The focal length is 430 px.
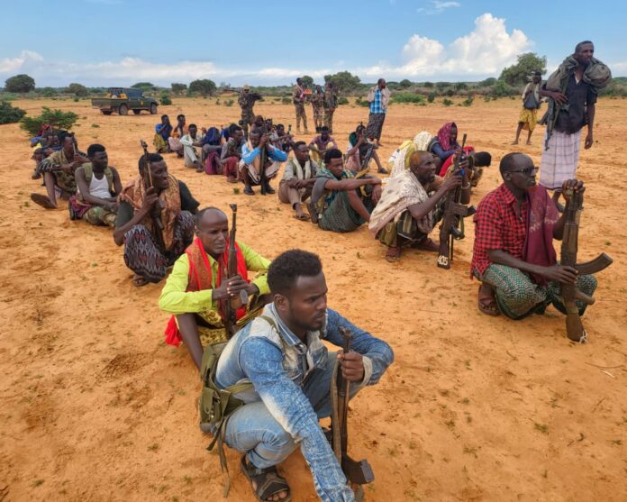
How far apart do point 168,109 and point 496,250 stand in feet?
101

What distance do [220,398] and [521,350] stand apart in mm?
2464

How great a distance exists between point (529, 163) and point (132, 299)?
12.5ft

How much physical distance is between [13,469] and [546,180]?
699cm

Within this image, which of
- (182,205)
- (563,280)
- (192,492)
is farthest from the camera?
(182,205)

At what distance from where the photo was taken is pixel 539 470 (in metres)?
2.35

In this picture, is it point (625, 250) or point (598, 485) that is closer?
point (598, 485)

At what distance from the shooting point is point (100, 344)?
3.53 metres

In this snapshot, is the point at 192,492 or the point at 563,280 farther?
the point at 563,280

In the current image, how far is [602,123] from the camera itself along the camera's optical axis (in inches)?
632

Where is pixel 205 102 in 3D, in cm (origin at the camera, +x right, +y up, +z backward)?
(-967, 1335, -3853)

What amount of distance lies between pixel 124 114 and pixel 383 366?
2697cm

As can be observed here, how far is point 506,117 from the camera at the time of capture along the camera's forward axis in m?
19.4

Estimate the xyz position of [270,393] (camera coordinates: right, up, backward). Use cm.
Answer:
(-18, -59, -178)

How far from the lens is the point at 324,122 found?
50.6 feet

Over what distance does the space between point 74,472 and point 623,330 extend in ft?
13.7

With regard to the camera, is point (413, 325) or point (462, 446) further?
point (413, 325)

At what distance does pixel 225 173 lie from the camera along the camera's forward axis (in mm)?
9680

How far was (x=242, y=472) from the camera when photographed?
7.69ft

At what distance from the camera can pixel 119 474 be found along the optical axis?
2352mm

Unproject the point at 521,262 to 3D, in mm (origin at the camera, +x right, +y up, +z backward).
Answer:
(1707, -96, -3525)

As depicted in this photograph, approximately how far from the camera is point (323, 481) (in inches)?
66.6

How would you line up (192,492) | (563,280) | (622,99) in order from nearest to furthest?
(192,492) < (563,280) < (622,99)
